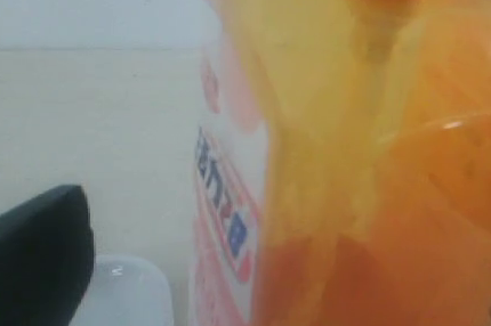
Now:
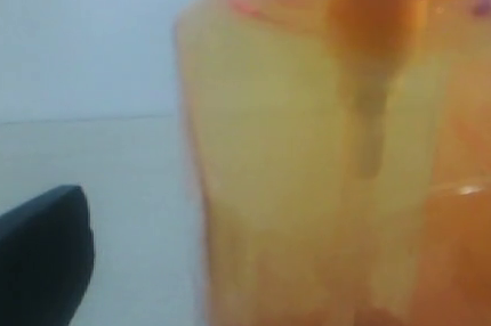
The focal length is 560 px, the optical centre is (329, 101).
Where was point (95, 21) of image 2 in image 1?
out of view
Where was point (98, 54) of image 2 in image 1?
out of view
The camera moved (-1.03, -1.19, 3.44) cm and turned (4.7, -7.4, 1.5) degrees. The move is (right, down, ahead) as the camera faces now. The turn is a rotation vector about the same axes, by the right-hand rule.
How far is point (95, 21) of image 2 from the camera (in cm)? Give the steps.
Match in image 1: out of view, so can't triangulate
Estimated depth ≈ 44.2 cm
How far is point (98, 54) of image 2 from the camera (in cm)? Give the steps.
Match in image 1: out of view, so can't triangulate
Estimated depth ≈ 45.6 cm
